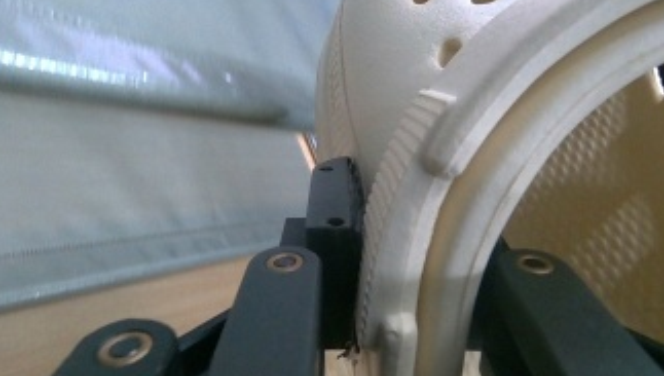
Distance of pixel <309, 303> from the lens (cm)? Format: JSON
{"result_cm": 6.6}
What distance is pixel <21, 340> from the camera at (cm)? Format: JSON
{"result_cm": 24.4}
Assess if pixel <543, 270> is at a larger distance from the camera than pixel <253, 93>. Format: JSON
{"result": false}
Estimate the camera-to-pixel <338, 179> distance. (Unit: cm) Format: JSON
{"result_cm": 10.3}
